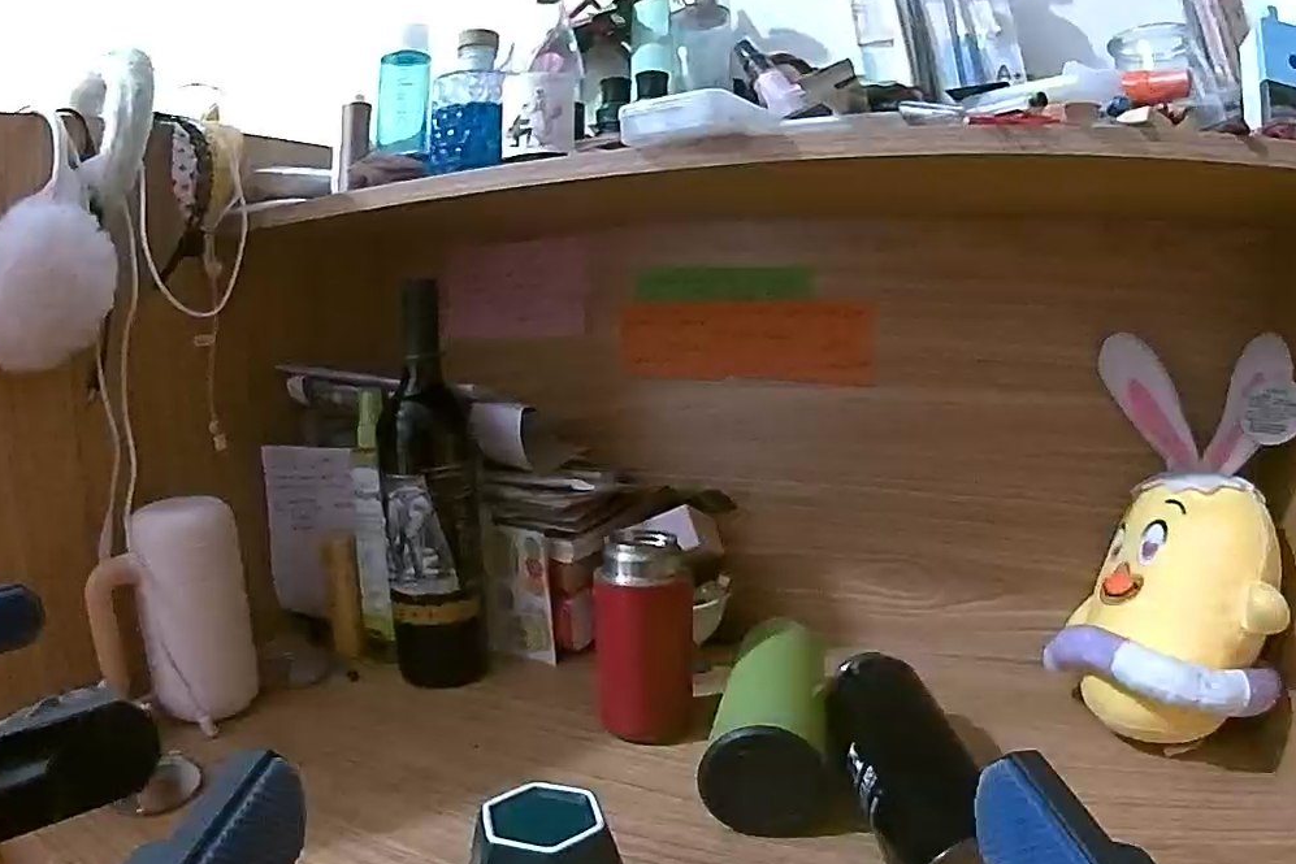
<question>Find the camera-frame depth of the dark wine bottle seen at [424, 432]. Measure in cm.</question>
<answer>54.6 cm, roughly.</answer>
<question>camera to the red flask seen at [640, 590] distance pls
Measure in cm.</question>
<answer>Looks like 47.7 cm.</answer>
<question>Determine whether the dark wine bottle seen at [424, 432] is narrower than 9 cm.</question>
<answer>yes</answer>
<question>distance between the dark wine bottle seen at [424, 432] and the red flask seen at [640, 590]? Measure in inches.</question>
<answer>Around 7.7 in, point to point.</answer>
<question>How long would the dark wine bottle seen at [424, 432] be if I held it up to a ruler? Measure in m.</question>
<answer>0.300 m.</answer>
